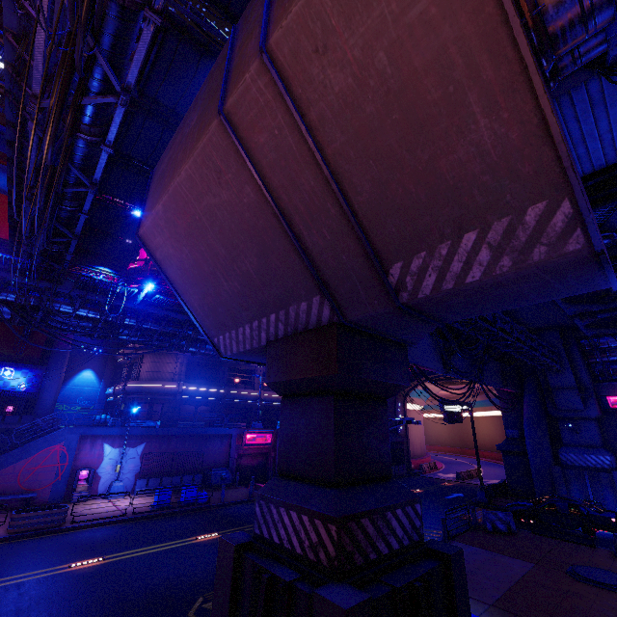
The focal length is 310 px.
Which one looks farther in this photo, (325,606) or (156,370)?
(156,370)

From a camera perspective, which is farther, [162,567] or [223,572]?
[162,567]

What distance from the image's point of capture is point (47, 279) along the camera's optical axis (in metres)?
17.4

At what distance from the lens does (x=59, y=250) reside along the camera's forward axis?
1728cm

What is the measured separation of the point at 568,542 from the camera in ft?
50.9

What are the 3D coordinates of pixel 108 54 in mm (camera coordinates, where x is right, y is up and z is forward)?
(-5238, 6652, 8078)

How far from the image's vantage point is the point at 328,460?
6.68 metres

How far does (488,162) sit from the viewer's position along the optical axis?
13.3 feet

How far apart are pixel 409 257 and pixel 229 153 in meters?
4.18

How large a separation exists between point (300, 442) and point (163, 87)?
15662 mm

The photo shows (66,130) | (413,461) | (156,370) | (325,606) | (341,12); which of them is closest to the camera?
(341,12)

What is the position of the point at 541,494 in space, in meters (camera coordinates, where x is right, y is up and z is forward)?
(17.44, -13.90, 23.11)

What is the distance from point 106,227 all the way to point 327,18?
2514 cm

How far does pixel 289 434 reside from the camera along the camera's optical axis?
25.6 ft

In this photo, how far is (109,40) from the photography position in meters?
7.78

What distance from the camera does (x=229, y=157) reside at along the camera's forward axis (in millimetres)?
6367

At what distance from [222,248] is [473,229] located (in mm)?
5780

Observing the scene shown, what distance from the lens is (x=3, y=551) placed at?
13.2 meters

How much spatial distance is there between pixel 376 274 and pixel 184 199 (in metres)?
5.29

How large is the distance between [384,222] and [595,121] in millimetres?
7420

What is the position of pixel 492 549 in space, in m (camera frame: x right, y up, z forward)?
(8.50, -11.18, 14.28)

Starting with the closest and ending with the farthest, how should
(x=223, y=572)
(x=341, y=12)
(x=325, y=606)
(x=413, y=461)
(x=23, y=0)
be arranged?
(x=341, y=12) < (x=325, y=606) < (x=223, y=572) < (x=23, y=0) < (x=413, y=461)

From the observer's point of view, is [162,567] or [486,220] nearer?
[486,220]
